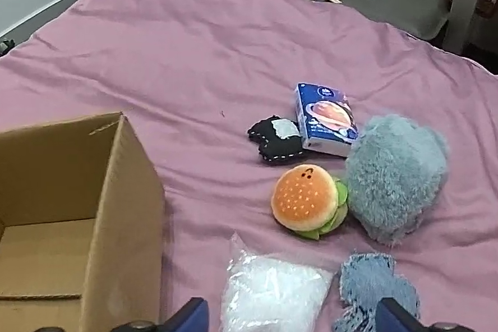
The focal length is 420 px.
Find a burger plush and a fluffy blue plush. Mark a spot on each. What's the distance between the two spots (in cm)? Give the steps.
Burger plush: pixel (309, 203), depth: about 28.1 cm
Fluffy blue plush: pixel (396, 165), depth: about 26.4 cm
Offset in the image plane: about 6.1 cm
Depth offset = 28.1 - 26.4 = 1.7 cm
Total distance = sqrt(offset in the image plane^2 + depth offset^2) = sqrt(6.1^2 + 1.7^2) = 6.3 cm
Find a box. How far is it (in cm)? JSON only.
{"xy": [324, 116], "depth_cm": 34.8}
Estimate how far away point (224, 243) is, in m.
0.287
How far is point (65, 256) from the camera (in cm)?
27.0
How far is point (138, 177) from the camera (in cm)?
23.8
